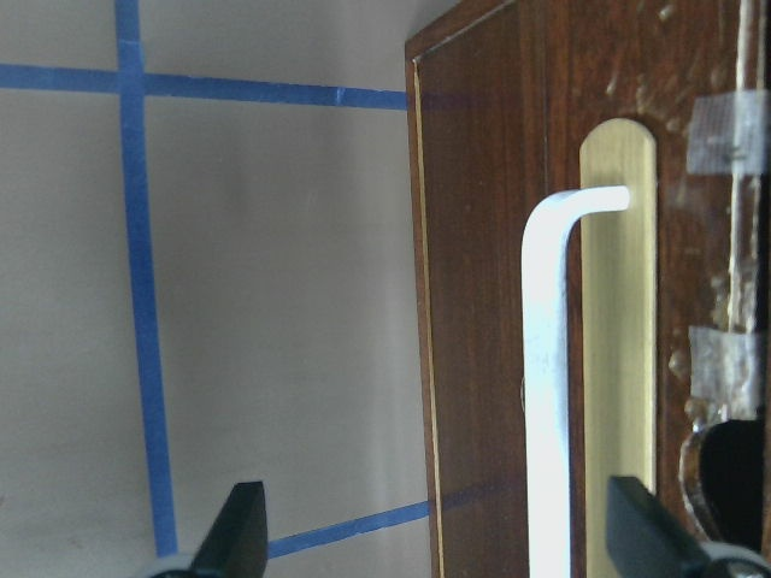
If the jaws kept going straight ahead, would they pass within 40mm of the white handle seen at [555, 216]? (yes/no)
No.

